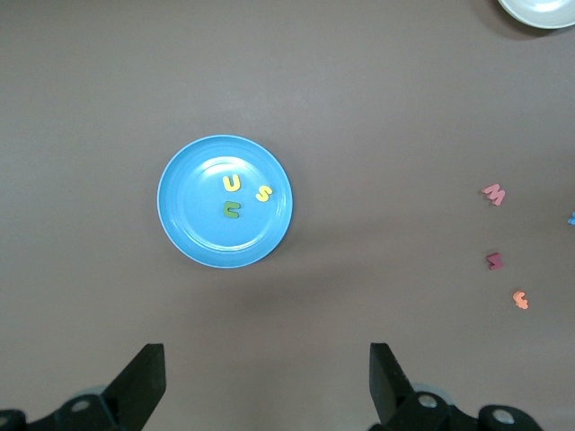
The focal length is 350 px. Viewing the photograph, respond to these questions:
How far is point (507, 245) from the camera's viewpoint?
568mm

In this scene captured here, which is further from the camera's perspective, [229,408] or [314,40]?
[229,408]

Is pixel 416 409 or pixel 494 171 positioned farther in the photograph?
pixel 494 171

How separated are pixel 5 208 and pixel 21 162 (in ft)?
0.24

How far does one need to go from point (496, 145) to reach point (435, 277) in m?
0.23

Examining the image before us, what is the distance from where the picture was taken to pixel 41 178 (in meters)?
0.52

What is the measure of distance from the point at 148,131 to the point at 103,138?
0.07 metres

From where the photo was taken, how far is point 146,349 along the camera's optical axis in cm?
14.3

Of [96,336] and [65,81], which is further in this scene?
[96,336]

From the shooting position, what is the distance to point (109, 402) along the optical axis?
0.11m

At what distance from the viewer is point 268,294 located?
561mm

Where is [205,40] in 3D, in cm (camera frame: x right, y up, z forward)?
(-12.2, 25.7, 49.7)

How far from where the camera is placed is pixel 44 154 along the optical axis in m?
0.51

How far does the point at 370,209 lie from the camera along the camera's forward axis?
54.7cm

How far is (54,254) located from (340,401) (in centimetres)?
52.6

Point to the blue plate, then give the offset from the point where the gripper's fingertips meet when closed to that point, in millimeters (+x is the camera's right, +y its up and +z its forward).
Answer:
[193, 233], offset (-137, 40, 366)

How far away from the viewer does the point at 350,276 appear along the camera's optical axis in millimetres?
563

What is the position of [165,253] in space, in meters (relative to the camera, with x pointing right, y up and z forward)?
(-0.195, -0.054, 0.543)
